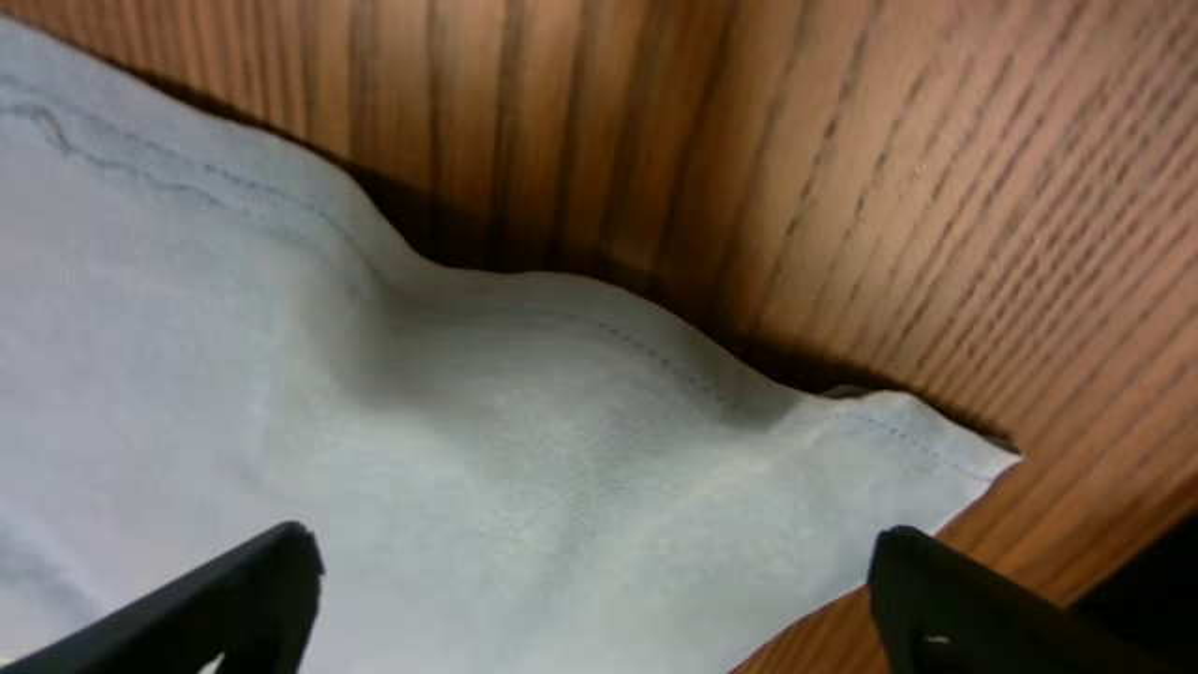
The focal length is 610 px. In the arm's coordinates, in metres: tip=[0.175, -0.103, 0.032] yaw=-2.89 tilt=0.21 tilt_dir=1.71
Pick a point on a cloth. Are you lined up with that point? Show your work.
Cloth: at (588, 506)
Going straight down, the gripper lands at: (599, 379)
Gap right in the picture: about -0.002 m
Gap up in the picture: about -0.042 m
Picture right, in the arm's axes = (cos(yaw), sin(yaw)) = (cos(-2.89), sin(-2.89)) = (-0.969, -0.249)
Picture up, in the arm's axes = (-sin(yaw), cos(yaw)) = (0.249, -0.969)
Move = gap right * picture right + gap up * picture up = -0.002 * (-0.969, -0.249) + (-0.042) * (0.249, -0.969) = (-0.009, 0.041) m
Target = tip + move = (0.175, -0.103) + (-0.009, 0.041) = (0.166, -0.062) m
Length of the move = sqrt((-0.009)^2 + 0.041^2) = 0.042 m
Lined up (within 0.02 m)? 0.042 >= 0.02, so no
